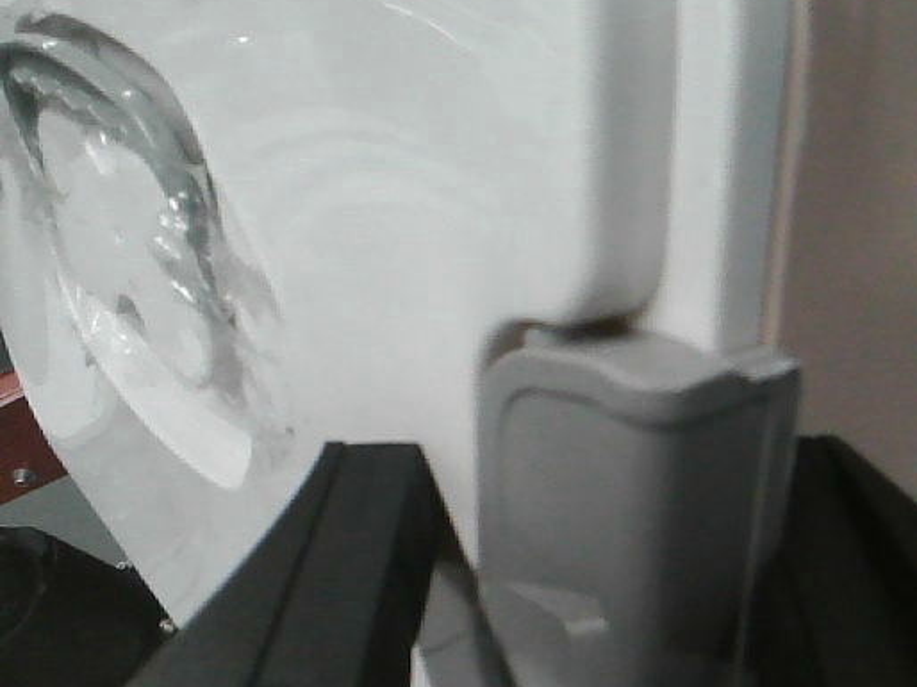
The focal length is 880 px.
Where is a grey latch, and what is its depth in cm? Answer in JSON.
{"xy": [636, 452], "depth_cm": 8.0}
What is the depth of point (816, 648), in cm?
7.6
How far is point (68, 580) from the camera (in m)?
0.374
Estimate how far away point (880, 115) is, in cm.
9.2
